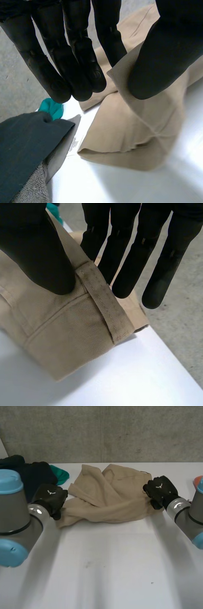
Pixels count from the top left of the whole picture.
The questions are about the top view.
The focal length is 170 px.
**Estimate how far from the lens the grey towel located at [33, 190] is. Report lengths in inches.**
9.0 in

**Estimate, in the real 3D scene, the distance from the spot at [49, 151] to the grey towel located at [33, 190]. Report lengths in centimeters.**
6.1 cm

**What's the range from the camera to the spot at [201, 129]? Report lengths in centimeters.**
18.8 cm

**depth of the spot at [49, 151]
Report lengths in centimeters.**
27.1 cm

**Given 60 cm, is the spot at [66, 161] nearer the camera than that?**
yep

